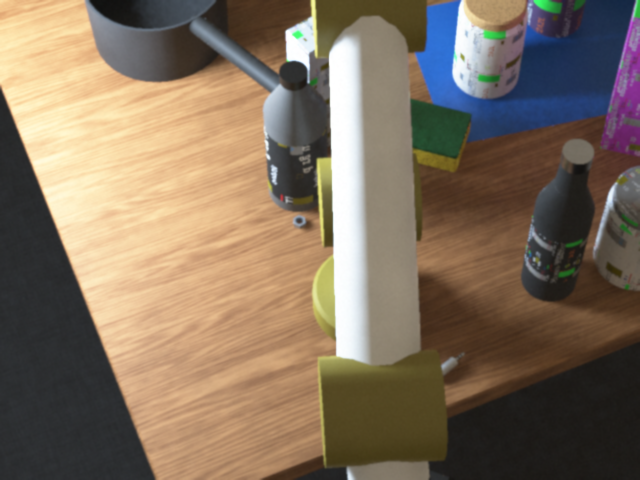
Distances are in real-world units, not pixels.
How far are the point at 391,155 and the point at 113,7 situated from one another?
2.381ft

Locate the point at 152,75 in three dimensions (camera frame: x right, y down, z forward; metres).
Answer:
(-0.199, -0.196, 1.708)

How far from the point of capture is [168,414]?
1.478 meters

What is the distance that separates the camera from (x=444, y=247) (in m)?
1.586

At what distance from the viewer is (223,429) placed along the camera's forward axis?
146.8cm

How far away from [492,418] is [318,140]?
975 millimetres

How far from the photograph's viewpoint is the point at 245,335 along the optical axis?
5.014ft

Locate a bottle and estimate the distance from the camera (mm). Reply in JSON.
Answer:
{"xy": [294, 139], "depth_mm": 1501}

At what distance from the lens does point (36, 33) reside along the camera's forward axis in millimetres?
1763

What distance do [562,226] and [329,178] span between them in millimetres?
252

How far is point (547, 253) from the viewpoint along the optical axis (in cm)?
147.2

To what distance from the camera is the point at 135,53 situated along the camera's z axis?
167.6cm

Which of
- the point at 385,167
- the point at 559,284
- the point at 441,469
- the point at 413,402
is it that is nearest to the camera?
the point at 413,402

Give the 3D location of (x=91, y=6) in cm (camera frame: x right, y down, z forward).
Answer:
(-26.4, -27.0, 165.9)

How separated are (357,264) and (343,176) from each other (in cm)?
7.9

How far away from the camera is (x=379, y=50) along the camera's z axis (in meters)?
1.189

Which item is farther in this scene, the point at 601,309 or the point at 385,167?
the point at 601,309

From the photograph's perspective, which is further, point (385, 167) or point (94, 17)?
point (94, 17)
